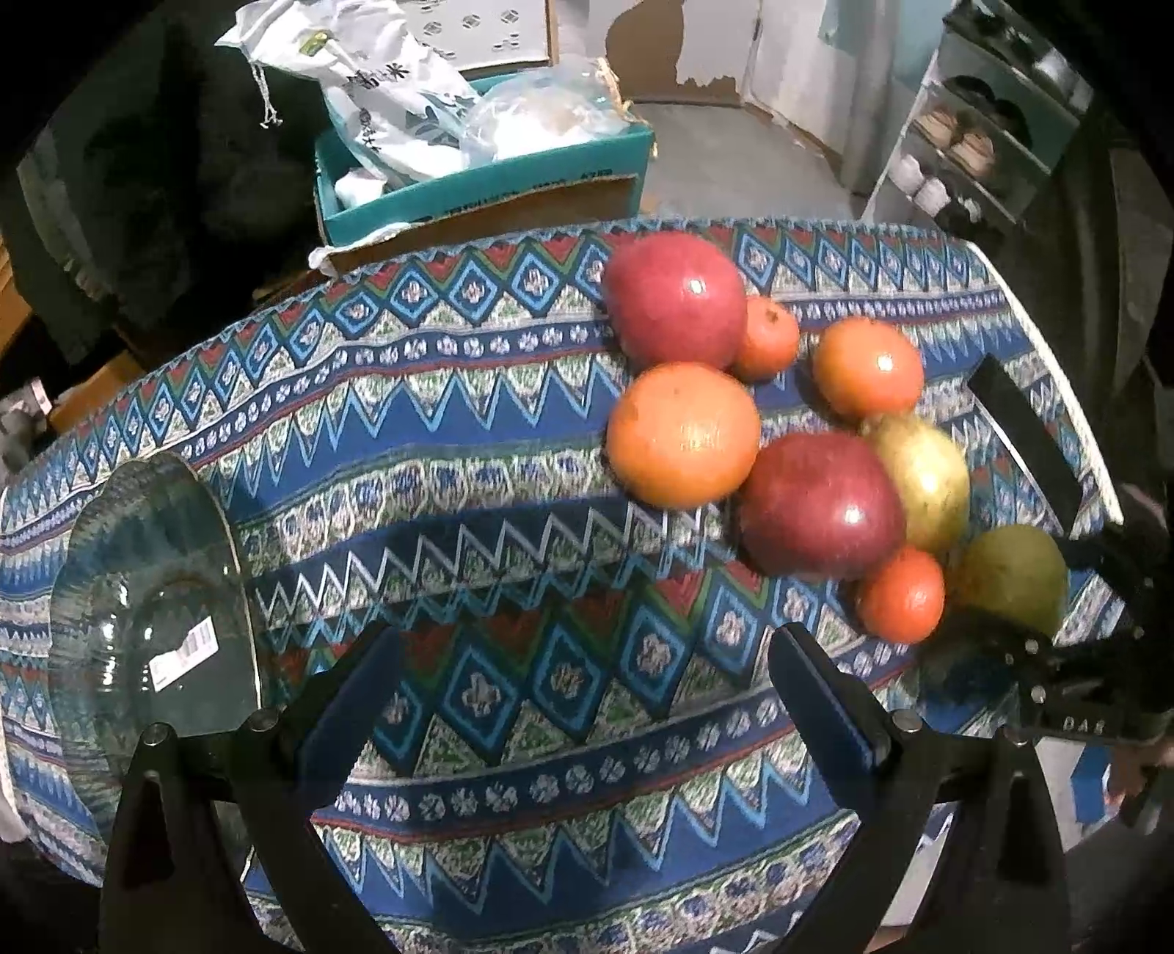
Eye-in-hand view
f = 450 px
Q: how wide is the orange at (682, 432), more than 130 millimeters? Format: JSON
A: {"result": false}
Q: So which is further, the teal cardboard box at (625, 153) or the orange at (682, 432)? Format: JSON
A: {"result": "teal cardboard box"}
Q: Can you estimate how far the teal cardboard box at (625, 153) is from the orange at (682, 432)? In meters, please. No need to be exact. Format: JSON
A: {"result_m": 0.40}
